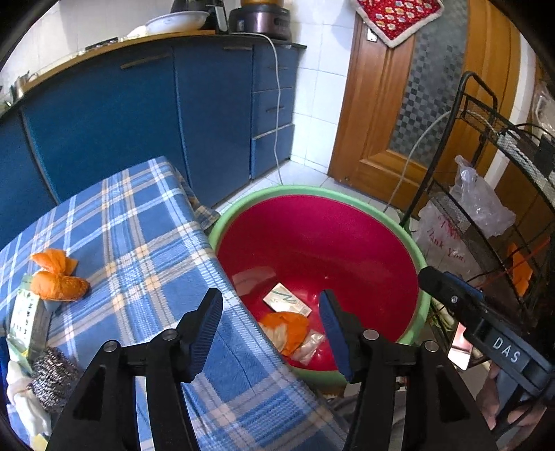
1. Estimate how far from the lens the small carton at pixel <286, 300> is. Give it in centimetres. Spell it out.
forty-one centimetres
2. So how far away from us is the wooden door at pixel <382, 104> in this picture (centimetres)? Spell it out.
seventy-eight centimetres
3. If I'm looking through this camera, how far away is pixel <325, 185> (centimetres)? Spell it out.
one hundred twenty-two centimetres
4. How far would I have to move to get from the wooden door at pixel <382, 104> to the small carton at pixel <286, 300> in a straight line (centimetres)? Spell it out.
ninety-eight centimetres
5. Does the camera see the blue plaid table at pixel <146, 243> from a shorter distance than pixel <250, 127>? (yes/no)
yes
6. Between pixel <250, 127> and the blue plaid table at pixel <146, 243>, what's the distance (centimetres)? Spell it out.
eighty-nine centimetres
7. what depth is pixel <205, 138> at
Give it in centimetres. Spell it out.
seventy-two centimetres
